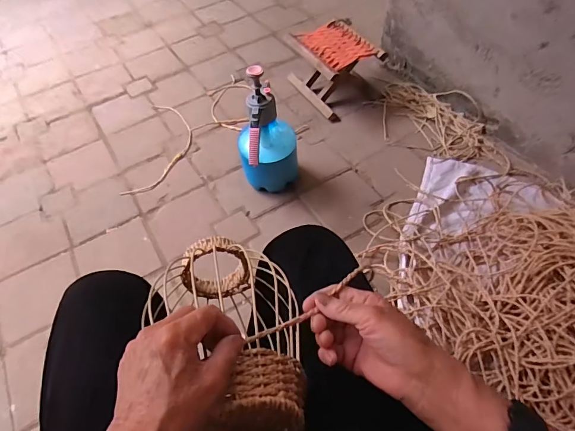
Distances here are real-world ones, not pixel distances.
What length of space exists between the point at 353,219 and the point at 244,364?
0.789m

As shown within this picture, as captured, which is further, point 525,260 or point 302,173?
point 302,173

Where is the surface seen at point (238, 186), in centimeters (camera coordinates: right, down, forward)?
(-14.9, -8.9, 117.6)

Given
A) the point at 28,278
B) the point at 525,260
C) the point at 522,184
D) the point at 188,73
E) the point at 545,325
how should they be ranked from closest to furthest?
the point at 545,325 < the point at 525,260 < the point at 28,278 < the point at 522,184 < the point at 188,73

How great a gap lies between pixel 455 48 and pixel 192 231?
98.4 centimetres

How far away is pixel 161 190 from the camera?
1176 millimetres

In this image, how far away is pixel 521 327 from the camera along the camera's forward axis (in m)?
0.811

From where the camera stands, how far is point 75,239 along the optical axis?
1.087 meters

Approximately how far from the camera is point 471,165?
1.179 metres

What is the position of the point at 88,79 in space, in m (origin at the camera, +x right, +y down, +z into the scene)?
(-0.804, -0.549, 1.569)

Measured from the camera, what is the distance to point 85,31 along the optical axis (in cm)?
181.7

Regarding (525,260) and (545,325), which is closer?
(545,325)

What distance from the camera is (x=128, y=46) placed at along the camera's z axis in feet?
5.654

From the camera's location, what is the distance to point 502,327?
2.700 feet

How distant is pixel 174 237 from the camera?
3.499ft

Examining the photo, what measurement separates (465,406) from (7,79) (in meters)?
1.974

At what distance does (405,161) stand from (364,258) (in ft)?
1.356

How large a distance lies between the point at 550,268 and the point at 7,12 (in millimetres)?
2604

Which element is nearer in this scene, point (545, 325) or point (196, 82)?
point (545, 325)

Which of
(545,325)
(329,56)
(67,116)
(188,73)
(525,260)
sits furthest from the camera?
(188,73)

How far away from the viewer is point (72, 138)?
1.353 m

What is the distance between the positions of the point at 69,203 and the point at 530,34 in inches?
53.76

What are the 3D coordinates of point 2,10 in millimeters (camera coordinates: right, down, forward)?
(-1488, -1067, 2021)
